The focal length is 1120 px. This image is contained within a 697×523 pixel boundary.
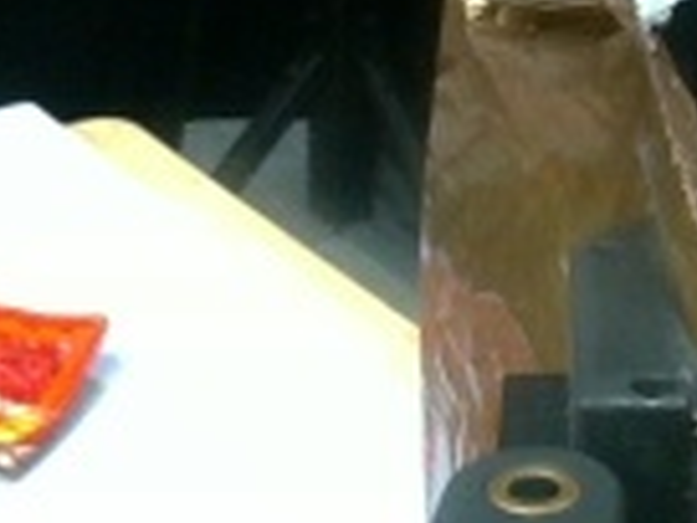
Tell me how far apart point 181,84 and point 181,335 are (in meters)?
1.176

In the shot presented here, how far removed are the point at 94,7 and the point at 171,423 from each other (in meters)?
1.134

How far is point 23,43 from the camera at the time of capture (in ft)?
4.922

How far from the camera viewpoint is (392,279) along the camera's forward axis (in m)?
1.712

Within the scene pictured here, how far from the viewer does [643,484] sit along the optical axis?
78 millimetres

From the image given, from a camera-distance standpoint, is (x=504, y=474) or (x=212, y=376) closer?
(x=504, y=474)

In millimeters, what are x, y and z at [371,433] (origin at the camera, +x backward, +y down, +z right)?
(-507, 77, 12)

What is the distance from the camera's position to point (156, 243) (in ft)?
2.090

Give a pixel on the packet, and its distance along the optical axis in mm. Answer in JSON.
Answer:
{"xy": [556, 192], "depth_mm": 122}

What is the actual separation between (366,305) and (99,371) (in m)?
0.140

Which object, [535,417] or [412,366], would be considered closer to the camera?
[535,417]

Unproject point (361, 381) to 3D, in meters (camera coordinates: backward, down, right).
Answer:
(-0.540, 0.058, 0.008)

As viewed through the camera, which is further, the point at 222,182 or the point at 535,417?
the point at 222,182

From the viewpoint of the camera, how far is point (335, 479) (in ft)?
1.589

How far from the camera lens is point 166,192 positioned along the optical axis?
0.703 m

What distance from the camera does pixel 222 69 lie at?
1.730 metres

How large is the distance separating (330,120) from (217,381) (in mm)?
1255

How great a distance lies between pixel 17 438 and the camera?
489mm
